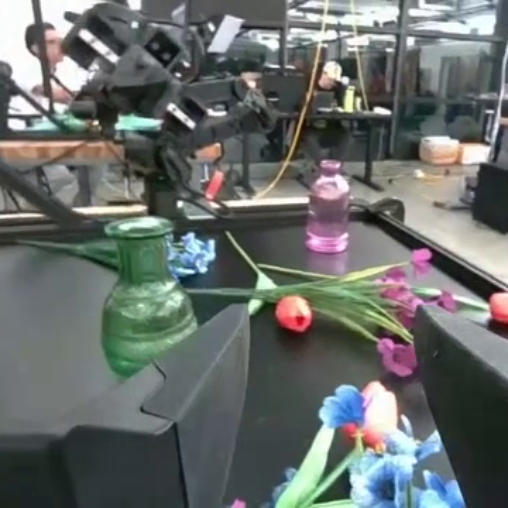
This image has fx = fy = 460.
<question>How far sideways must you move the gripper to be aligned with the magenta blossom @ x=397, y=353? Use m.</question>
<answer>right by 0.074</answer>
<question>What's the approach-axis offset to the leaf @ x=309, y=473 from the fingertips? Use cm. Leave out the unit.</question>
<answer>10.4</answer>
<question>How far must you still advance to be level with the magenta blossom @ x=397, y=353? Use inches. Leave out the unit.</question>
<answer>9.7</answer>
